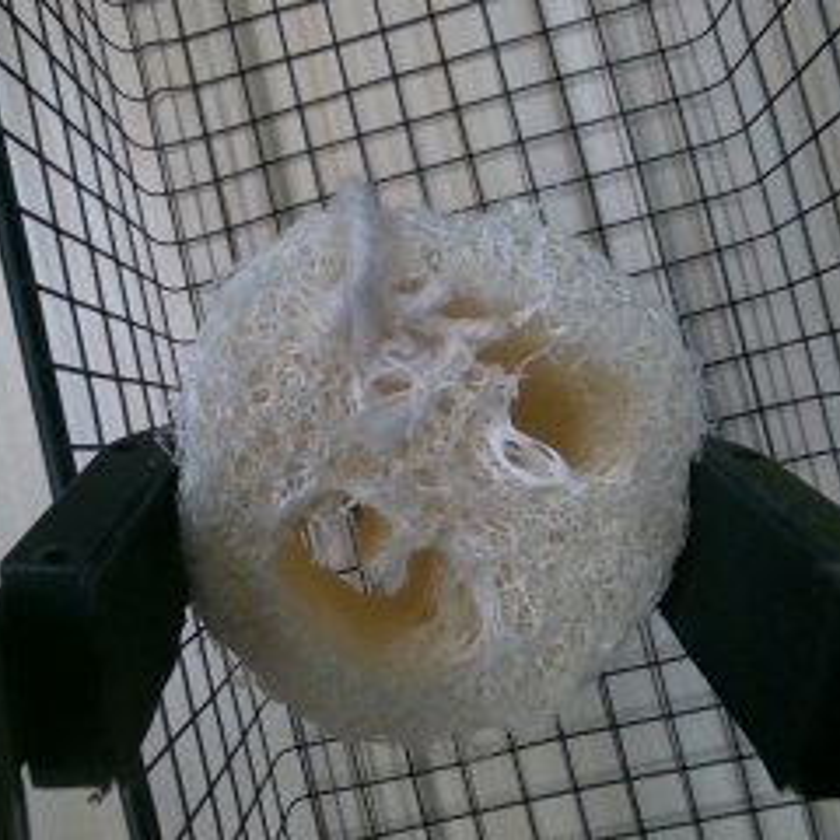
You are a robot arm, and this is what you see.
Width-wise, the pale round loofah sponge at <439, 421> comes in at 0.051 meters.
